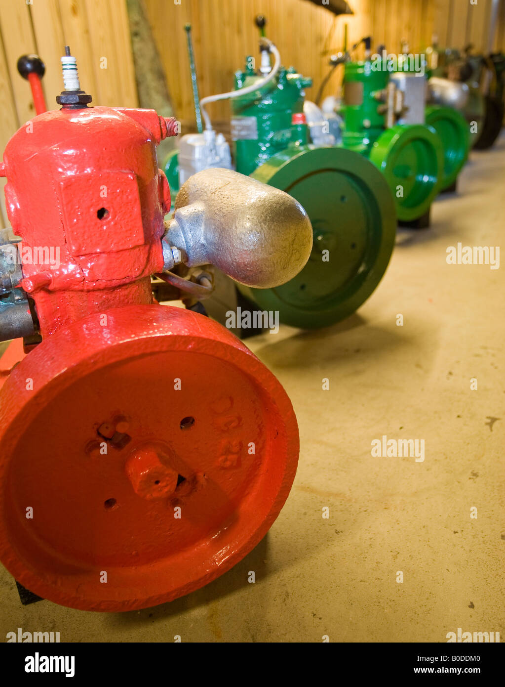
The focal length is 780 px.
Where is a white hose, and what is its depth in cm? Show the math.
Pixel: (241, 90)
Edges: (202, 116), (280, 60)
Apparent size = √((280 − 202)² + (116 − 60)²) = 96 px
True size ≈ 16.5 cm
Depth = focal length × true size ÷ apparent size = 780 × 16.5 ÷ 96 = 134.1 cm
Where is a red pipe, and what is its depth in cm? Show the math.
Pixel: (37, 93)
Edges: (32, 71), (42, 112)
Apparent size = √((42 − 32)² + (112 − 71)²) = 42 px
True size ≈ 6.0 cm
Depth = focal length × true size ÷ apparent size = 780 × 6.0 ÷ 42 = 111.4 cm
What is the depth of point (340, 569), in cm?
94.1
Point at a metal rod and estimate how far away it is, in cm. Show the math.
Pixel: (193, 77)
Edges: (188, 24), (200, 132)
Apparent size = √((200 − 188)² + (132 − 24)²) = 109 px
True size ≈ 19.9 cm
Depth = focal length × true size ÷ apparent size = 780 × 19.9 ÷ 109 = 142.4 cm
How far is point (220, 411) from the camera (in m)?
0.858
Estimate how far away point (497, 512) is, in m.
0.994
